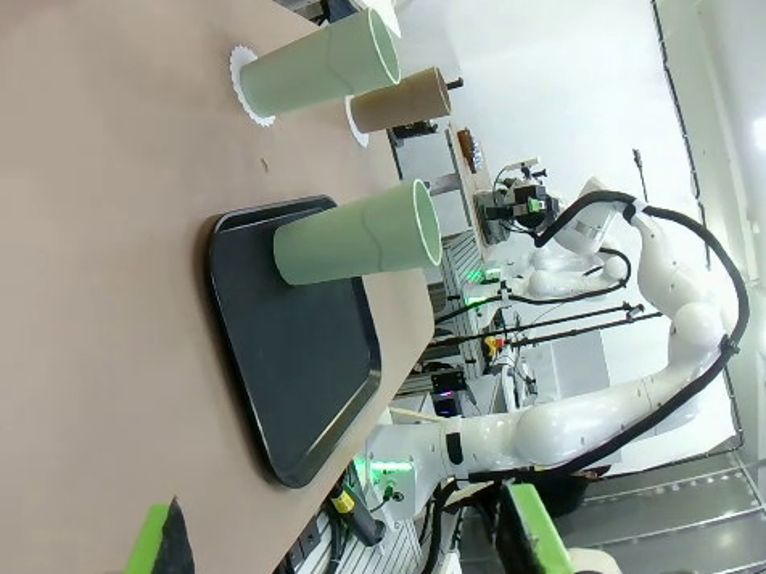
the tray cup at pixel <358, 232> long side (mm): 170
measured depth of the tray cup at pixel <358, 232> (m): 0.55
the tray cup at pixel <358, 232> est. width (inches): 3
